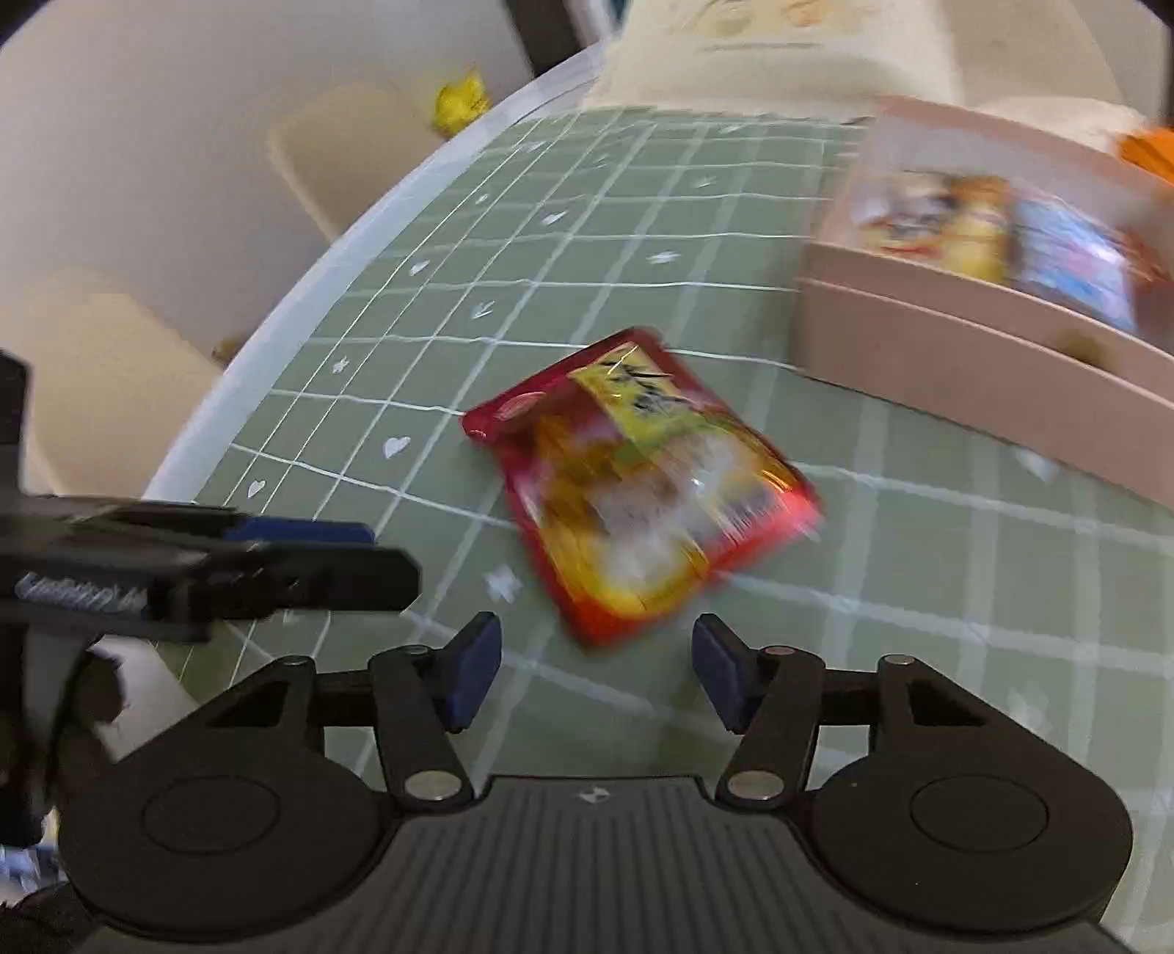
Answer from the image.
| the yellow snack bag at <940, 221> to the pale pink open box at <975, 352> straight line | 3.0 inches |
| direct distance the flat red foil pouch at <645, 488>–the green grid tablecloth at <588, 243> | 7.5 inches |
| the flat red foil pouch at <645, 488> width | 3.4 inches |
